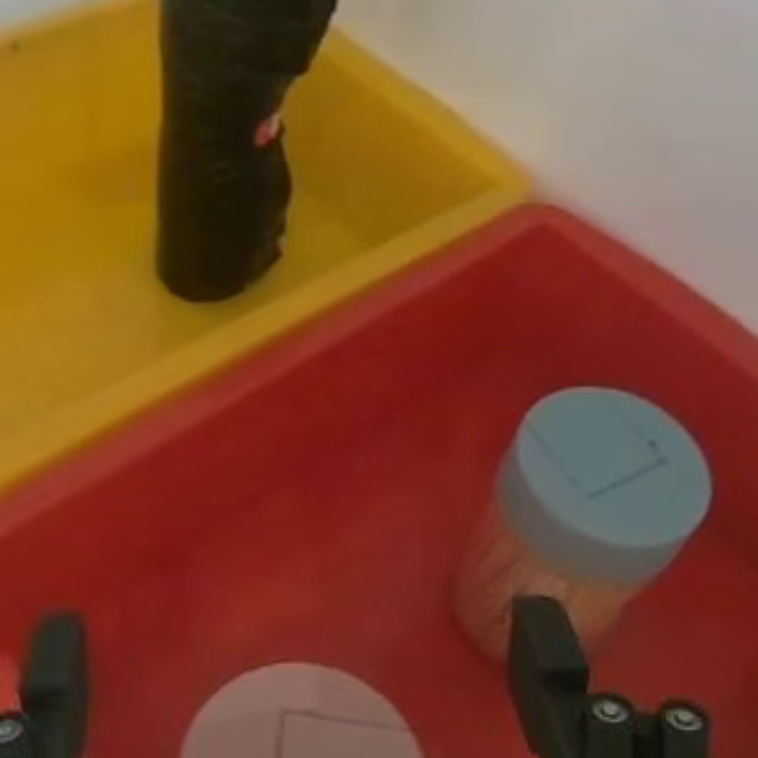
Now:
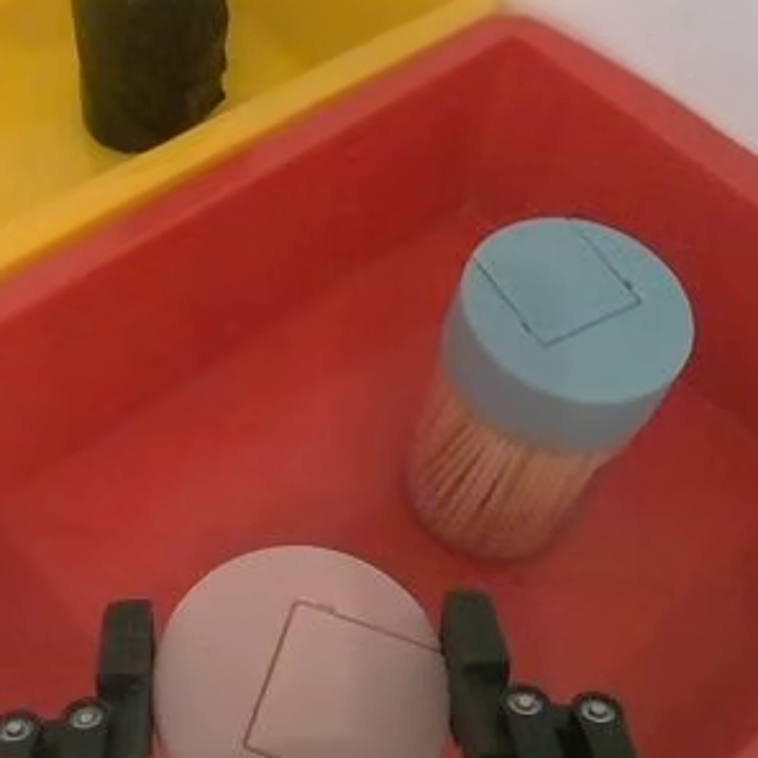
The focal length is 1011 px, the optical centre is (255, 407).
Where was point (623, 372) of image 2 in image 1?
[653, 522]
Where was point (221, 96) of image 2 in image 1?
[278, 255]
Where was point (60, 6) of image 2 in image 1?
[134, 170]
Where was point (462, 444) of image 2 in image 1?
[511, 577]
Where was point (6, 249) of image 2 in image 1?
[127, 400]
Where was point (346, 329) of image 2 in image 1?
[395, 468]
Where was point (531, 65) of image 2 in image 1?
[559, 247]
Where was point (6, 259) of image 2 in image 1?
[128, 409]
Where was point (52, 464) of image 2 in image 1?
[138, 584]
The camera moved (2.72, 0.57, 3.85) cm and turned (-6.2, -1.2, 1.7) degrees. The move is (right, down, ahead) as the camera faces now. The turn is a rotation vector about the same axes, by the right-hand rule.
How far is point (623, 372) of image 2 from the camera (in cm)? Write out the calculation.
Match in image 1: (653, 522)
Lens distortion: small
With the camera's turn undone = (653, 522) rotated by (6.2, 1.2, -1.7) degrees = (677, 400)
Parallax in x = 677 − 623 = 54 px
Pixels from centre = 677 − 255 = 422 px
Depth = (focal length × move right − pixels from centre × move ahead) ÷ parallax = (1011 × 2.72 − 422 × 3.85) ÷ 54 = (2749.92 − 1624.7) ÷ 54 = 1125.22 ÷ 54 = 20.8 cm
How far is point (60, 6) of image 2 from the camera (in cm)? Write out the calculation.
Match in image 1: (134, 170)
Lens distortion: small
With the camera's turn undone = (134, 170) rotated by (6.2, 1.2, -1.7) degrees = (143, 55)
Parallax in x = 143 − 60 = 83 px
Pixels from centre = 143 − 255 = -112 px
Depth = (focal length × move right − pixels from centre × move ahead) ÷ parallax = (1011 × 2.72 − (-112) × 3.85) ÷ 83 = (2749.92 − (-431.2)) ÷ 83 = 3181.12 ÷ 83 = 38.3 cm
